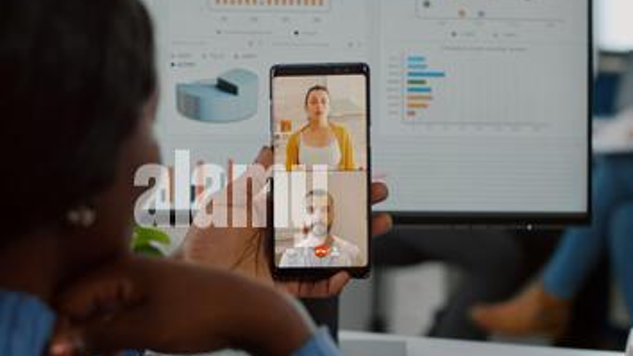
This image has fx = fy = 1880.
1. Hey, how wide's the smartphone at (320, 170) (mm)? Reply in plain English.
The span of the smartphone at (320, 170) from edge to edge is 71mm.
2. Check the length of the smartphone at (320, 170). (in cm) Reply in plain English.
Judging from the image, the smartphone at (320, 170) is about 16.0cm long.
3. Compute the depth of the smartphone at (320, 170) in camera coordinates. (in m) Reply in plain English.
In this image, the depth of the smartphone at (320, 170) is roughly 1.400m.
